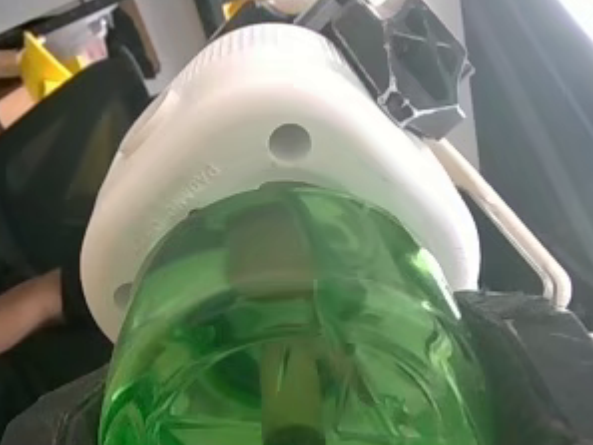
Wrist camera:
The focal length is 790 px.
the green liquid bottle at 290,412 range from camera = 0.081 m.
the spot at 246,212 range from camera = 0.099 m.
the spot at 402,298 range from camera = 0.080 m.
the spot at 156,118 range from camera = 0.115 m.
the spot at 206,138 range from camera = 0.108 m.
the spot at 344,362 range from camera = 0.080 m.
